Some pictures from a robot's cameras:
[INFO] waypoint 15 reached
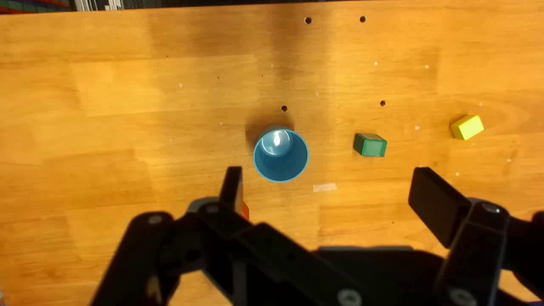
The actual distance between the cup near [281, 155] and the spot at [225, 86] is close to 146 mm.
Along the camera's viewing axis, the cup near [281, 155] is 528 mm out.
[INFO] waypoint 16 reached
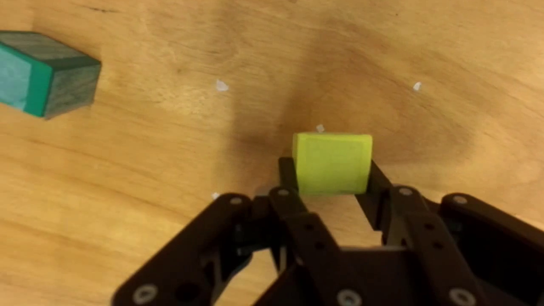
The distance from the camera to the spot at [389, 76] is 180 mm.
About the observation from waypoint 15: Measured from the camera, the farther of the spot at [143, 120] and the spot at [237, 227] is the spot at [143, 120].
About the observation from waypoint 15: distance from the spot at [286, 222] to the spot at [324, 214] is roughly 70 mm
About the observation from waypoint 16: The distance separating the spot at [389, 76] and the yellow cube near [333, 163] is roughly 69 mm.
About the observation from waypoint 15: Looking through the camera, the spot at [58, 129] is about 491 mm away.
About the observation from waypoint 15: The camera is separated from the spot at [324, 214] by 564 mm.
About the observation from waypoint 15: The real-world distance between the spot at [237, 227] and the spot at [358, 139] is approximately 443 mm.
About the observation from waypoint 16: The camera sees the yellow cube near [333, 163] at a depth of 150 mm.
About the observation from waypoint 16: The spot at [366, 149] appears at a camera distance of 149 mm.
